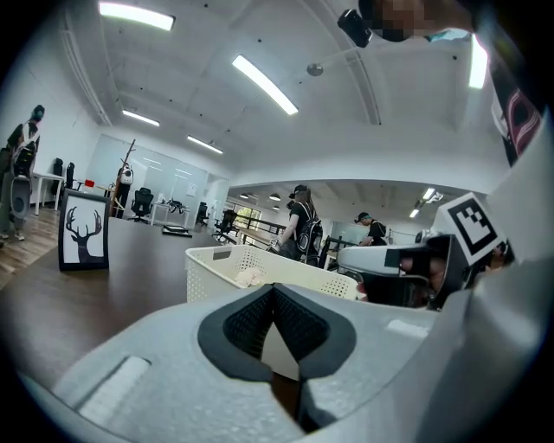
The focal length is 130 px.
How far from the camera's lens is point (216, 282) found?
0.621ft

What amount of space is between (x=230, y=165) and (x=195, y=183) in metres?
1.622

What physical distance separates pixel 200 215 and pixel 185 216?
4.544ft

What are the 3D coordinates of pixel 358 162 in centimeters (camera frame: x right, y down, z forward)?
(162.1, -110.9, 214.9)

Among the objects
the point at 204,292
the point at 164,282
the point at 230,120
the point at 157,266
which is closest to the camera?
the point at 204,292

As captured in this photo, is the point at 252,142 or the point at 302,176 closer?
the point at 302,176

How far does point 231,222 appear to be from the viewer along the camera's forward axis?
4221 mm

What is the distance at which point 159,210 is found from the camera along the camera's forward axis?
289.7 centimetres

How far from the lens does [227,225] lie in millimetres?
4172

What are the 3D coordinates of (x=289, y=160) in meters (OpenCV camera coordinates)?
(0.401, -1.587, 3.313)

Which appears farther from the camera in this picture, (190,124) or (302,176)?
(190,124)

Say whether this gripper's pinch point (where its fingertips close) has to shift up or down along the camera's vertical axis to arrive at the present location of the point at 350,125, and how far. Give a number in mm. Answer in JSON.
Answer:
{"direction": "up", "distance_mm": 2120}

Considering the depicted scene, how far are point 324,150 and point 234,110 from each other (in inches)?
98.58

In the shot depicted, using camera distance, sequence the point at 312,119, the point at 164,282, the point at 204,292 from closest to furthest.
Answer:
1. the point at 204,292
2. the point at 164,282
3. the point at 312,119

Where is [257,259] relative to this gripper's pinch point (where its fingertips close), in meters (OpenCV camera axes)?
(-0.065, 0.080, 0.318)

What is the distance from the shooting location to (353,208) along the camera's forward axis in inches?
158.07

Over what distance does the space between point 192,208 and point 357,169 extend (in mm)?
5077

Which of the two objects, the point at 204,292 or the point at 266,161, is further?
the point at 266,161

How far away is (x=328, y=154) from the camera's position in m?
2.596

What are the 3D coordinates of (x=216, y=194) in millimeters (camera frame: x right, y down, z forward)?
(-2310, -1020, 4945)

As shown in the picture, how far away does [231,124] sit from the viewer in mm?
3256

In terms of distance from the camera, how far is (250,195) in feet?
17.215

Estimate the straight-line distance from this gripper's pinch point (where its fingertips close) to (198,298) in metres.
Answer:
0.204

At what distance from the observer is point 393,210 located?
11.021ft

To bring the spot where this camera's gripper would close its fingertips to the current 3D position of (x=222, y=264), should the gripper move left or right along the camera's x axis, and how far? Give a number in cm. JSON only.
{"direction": "left", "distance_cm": 15.4}

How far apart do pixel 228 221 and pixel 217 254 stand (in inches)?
160.92

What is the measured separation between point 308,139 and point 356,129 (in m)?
1.176
